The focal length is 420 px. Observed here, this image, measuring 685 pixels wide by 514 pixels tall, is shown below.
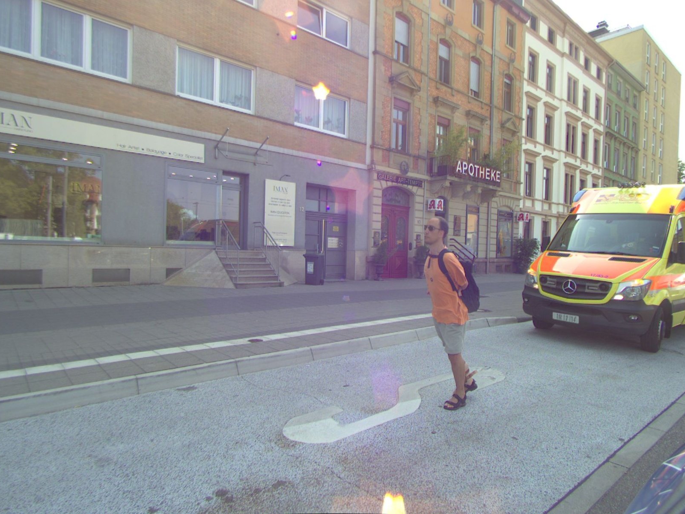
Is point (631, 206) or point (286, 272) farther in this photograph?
point (286, 272)

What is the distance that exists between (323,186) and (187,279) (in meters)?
6.81

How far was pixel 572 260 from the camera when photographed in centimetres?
700

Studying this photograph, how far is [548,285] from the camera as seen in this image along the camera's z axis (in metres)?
7.05

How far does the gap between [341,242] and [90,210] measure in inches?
359

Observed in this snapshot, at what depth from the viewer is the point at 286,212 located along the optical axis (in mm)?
15043

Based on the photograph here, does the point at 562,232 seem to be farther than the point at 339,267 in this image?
No

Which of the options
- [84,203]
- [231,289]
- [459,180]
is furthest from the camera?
[459,180]

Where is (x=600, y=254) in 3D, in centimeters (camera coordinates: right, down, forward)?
(416, -5, 695)

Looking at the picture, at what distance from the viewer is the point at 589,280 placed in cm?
654

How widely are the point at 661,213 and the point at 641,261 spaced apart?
4.12 feet

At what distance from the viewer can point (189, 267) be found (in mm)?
12503

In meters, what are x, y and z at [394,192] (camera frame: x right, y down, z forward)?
(2.32, -2.79, 19.03)

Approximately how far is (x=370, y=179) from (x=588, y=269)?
38.9ft

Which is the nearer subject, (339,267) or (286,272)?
(286,272)

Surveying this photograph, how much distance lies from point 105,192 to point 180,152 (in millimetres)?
2382

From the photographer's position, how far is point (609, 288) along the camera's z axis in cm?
640

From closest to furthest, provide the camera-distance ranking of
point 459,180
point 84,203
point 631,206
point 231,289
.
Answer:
point 631,206 < point 231,289 < point 84,203 < point 459,180

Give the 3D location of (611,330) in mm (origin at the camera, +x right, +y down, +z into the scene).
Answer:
(4098, 1069, 6580)

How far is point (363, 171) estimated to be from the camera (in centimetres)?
1752

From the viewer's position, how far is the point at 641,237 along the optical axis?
7.95 meters

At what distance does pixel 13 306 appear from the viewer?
7.80 metres

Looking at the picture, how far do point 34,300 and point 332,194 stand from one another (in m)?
11.0
